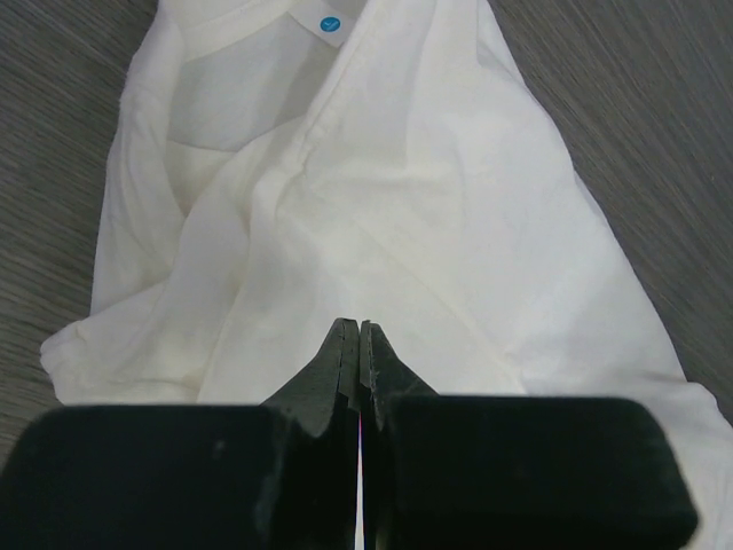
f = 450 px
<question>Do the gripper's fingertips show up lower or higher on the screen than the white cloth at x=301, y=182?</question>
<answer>Lower</answer>
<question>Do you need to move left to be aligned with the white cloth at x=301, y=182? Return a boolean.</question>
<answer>True</answer>
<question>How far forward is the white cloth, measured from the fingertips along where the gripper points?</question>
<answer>Around 7.2 cm</answer>
